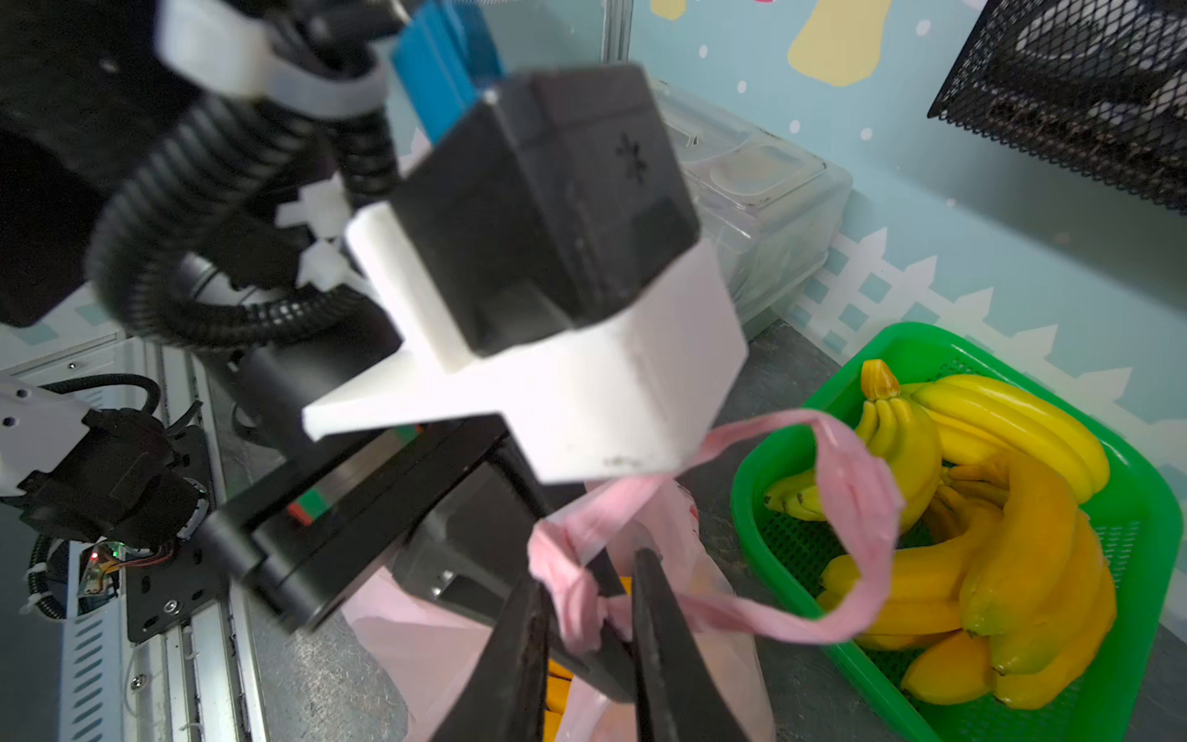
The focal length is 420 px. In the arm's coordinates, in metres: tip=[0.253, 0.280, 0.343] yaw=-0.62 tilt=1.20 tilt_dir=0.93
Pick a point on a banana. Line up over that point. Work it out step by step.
Banana: pixel (1024, 691)
Where the gripper would land: (586, 596)
Error right in the picture ≈ 0.322 m
Error up in the picture ≈ 0.010 m, ignoring height (the point only appears below the landing spot because of the viewpoint)
Picture right, in the arm's axes = (cos(yaw), sin(yaw)) = (cos(-0.62), sin(-0.62)) = (0.814, -0.581)
Picture up, in the arm's axes = (-sin(yaw), cos(yaw)) = (0.581, 0.814)
Move = error right × picture right + error up × picture up = 0.322 × (0.814, -0.581) + 0.010 × (0.581, 0.814) = (0.268, -0.179) m
New position = tip + move = (0.253, 0.280) + (0.268, -0.179) = (0.521, 0.101) m
Length of the move = √(0.268² + (-0.179)²) = 0.322 m
Lined up before moving (within 0.02 m)? 0.322 ≥ 0.02, so no
